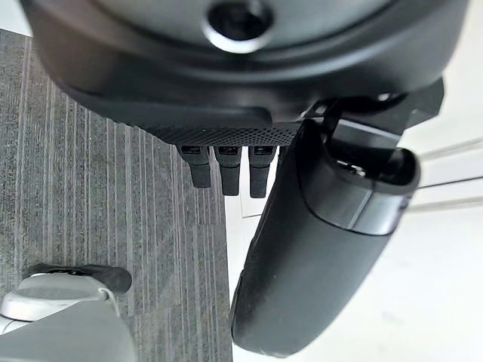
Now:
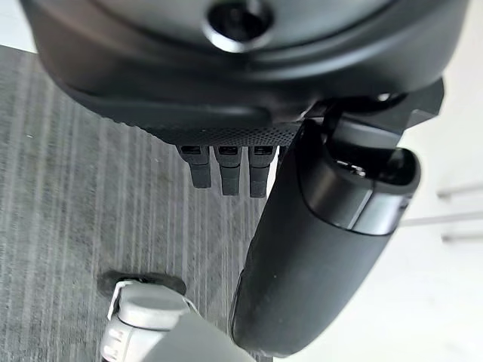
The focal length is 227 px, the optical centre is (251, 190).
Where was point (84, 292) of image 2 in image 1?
[8, 288]
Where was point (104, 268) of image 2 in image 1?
[30, 262]
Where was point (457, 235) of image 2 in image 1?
hidden
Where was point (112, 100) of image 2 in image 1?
on the gripper
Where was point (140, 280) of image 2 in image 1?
[73, 273]
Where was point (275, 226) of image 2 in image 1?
on the gripper
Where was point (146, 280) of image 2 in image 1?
[80, 273]
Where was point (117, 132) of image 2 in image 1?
[38, 104]
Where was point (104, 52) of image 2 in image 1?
on the gripper
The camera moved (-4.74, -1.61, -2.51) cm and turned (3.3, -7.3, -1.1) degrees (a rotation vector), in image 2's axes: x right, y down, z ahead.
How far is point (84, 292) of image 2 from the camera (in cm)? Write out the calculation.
Match in image 1: (8, 288)
Lens distortion: too large to triangulate
Depth ≈ 48.7 cm
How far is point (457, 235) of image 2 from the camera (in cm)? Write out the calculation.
Match in image 1: hidden, so can't triangulate
Depth ≈ 30.6 cm
